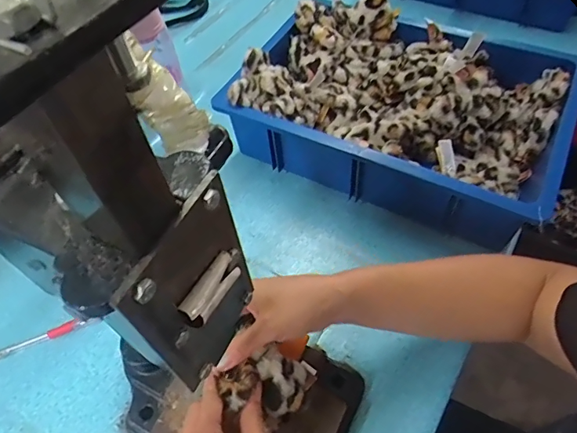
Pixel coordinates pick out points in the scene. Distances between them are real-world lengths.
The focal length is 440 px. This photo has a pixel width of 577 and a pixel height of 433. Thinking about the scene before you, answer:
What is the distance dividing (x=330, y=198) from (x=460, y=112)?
22.3cm

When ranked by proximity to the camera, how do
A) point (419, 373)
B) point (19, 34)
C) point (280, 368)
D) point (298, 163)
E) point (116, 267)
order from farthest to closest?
point (298, 163)
point (419, 373)
point (280, 368)
point (116, 267)
point (19, 34)

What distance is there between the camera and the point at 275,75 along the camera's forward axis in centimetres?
62.6

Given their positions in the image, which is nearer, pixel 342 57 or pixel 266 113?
pixel 266 113

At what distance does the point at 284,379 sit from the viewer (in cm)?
40.8

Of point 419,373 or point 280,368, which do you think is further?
point 419,373

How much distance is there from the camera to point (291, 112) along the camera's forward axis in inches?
24.07

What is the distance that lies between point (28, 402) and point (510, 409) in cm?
116.6

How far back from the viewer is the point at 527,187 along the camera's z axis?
0.604 metres

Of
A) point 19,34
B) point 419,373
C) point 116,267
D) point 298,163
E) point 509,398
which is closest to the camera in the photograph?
point 19,34

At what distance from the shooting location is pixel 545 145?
1.902 feet

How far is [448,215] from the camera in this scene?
0.565 metres

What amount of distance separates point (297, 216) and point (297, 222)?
10 mm

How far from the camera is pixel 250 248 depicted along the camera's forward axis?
60.4 centimetres

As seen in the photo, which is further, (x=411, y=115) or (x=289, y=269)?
(x=411, y=115)

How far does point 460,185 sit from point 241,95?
0.313 meters

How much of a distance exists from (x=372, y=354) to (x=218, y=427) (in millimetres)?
207

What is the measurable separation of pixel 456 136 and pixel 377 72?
0.171m

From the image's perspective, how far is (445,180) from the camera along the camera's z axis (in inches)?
20.60

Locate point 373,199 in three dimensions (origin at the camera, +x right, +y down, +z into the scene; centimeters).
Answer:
(12.0, -2.4, 61.9)

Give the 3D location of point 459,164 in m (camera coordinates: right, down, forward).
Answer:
(0.237, -0.073, 0.608)

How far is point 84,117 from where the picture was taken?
0.138 meters

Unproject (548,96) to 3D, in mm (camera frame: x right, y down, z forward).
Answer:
(345, -160, 578)
